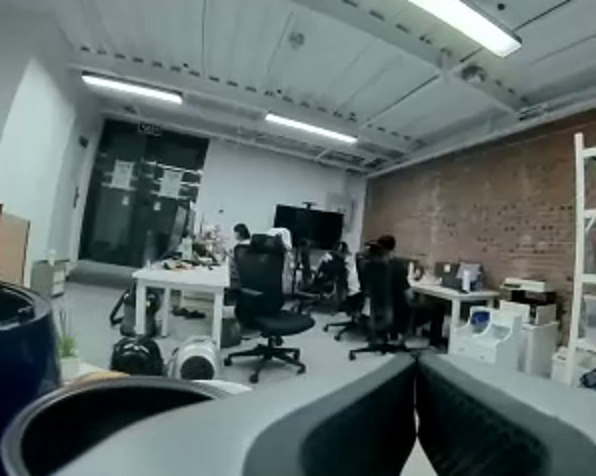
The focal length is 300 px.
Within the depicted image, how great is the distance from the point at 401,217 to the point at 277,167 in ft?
7.431

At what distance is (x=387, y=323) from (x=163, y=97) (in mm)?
3321

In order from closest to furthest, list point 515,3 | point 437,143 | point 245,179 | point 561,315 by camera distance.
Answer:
point 515,3 < point 561,315 < point 437,143 < point 245,179

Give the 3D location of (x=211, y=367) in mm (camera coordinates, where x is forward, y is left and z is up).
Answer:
(1820, 538, -752)

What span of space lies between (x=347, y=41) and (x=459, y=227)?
2.452 meters

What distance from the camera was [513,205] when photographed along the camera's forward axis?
2496 millimetres

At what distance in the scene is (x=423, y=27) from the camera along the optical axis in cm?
192.6

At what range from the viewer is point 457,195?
11.017ft

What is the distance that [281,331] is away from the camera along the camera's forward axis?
2347 millimetres

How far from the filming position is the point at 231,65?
3250mm

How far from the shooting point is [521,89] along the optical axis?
2238 mm

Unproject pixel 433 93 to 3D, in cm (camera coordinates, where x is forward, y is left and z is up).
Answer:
(282.2, -138.6, 160.4)

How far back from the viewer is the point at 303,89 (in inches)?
138.12

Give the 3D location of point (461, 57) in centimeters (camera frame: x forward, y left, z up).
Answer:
(212.9, -135.2, 164.8)

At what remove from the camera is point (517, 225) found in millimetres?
2440

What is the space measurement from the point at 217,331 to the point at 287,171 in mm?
3628

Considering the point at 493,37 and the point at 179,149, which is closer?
the point at 493,37

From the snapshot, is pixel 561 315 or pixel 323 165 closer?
pixel 561 315

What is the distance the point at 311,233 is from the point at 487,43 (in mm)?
4030

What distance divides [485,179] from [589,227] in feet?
5.439

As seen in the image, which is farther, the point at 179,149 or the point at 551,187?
the point at 179,149

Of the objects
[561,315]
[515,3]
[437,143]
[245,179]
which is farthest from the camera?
[245,179]

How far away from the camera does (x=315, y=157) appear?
16.779 feet
